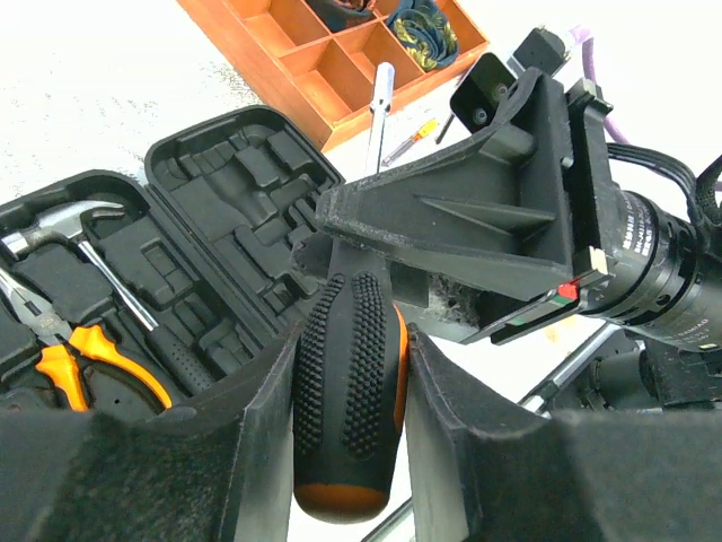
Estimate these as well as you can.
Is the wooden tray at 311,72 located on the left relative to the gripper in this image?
yes
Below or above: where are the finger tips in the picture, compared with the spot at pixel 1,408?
In the picture, the finger tips are above the spot at pixel 1,408.
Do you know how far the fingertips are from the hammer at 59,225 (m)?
The hammer at 59,225 lies roughly 0.247 m from the fingertips.
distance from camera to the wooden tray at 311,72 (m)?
The wooden tray at 311,72 appears at a camera distance of 0.478 m.
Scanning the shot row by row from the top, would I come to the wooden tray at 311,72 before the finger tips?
Yes.
